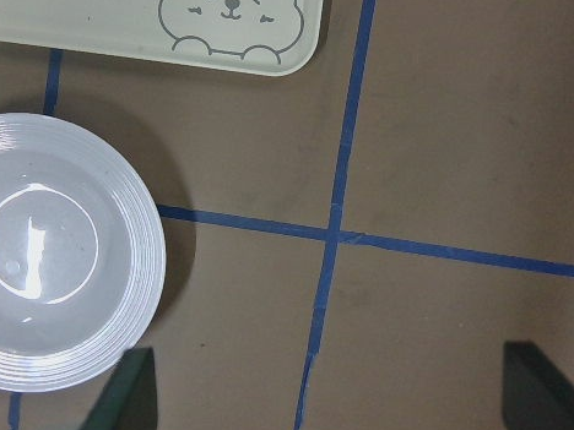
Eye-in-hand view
Centering the tool tip on the white round plate at x=28, y=255 calls for a sideways translation of 0.223 meters left.
